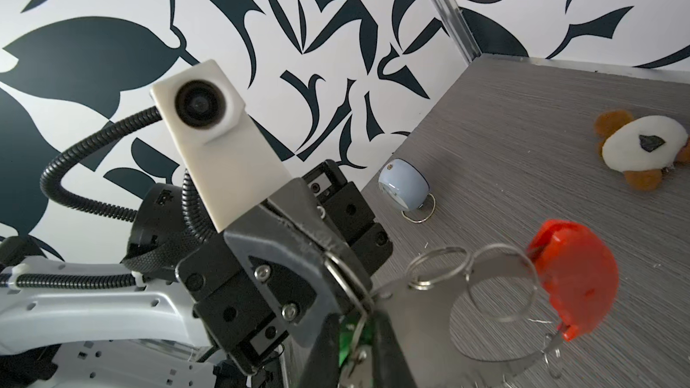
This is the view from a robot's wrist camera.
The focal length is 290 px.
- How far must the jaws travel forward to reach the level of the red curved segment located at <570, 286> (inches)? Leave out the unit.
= 0.4
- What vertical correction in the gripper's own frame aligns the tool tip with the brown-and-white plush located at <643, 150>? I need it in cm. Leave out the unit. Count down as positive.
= 5.0
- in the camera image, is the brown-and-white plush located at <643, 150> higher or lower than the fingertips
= higher
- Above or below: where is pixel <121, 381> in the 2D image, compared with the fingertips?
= below
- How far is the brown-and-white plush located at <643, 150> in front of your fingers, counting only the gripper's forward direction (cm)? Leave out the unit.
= 23.5
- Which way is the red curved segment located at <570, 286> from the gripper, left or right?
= right
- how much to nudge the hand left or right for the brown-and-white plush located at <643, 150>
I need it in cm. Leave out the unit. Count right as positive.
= 32.4
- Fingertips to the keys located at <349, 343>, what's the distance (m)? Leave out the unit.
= 0.009
